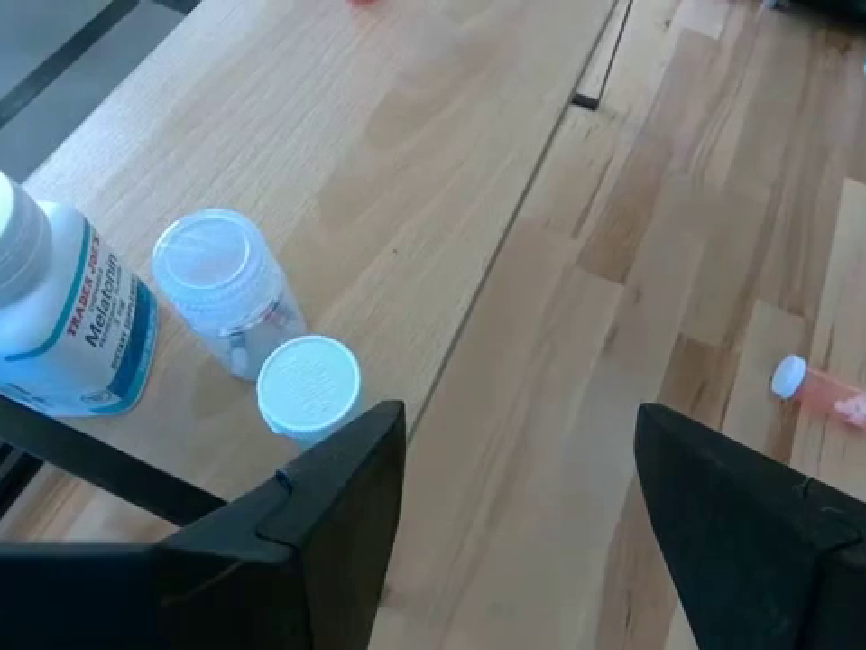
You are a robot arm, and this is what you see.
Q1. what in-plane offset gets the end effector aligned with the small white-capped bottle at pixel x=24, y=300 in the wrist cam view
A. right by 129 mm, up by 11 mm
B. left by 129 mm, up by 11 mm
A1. B.

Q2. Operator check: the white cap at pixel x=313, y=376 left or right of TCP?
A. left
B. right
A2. A.

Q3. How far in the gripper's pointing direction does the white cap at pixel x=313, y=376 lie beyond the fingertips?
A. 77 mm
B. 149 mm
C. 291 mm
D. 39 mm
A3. D.

